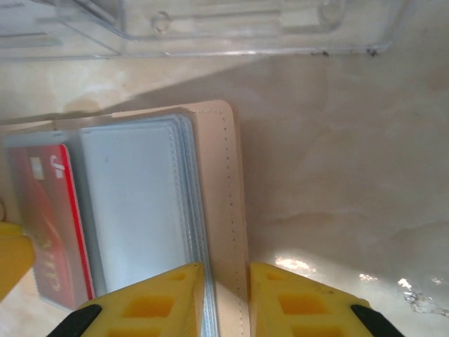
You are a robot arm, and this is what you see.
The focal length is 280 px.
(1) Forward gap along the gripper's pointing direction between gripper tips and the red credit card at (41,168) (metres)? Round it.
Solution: 0.05
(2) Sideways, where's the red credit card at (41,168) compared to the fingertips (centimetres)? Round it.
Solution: left: 9
